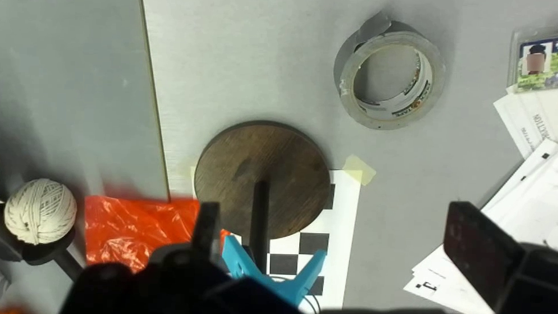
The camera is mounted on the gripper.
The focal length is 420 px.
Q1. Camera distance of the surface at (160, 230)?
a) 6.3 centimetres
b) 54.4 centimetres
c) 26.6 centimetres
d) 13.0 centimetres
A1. b) 54.4 centimetres

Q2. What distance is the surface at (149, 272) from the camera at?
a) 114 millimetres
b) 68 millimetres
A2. a) 114 millimetres

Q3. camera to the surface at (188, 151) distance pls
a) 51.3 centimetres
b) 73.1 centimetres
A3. a) 51.3 centimetres

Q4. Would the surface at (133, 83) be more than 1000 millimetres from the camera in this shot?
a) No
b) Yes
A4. a) No

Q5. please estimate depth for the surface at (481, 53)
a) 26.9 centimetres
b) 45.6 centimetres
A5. b) 45.6 centimetres

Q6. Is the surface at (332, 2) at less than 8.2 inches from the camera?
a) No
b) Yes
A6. a) No

